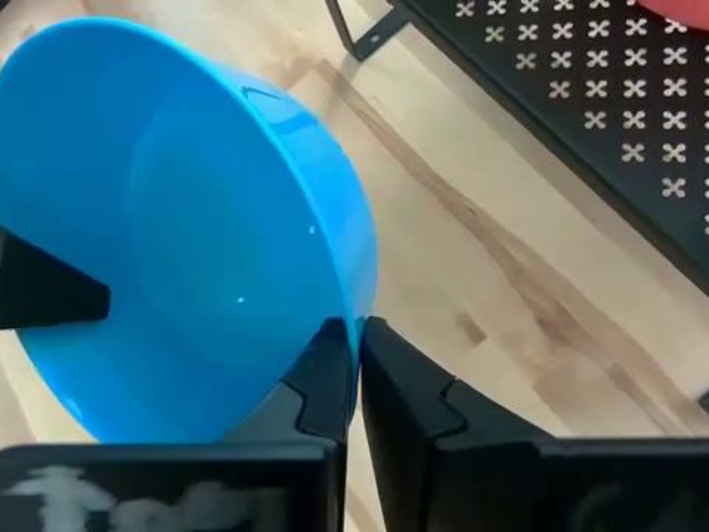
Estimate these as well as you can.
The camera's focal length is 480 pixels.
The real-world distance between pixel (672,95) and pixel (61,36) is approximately 0.178 m.
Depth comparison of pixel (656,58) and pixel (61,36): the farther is pixel (656,58).
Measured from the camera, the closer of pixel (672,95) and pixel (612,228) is pixel (672,95).
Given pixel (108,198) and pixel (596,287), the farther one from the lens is pixel (596,287).
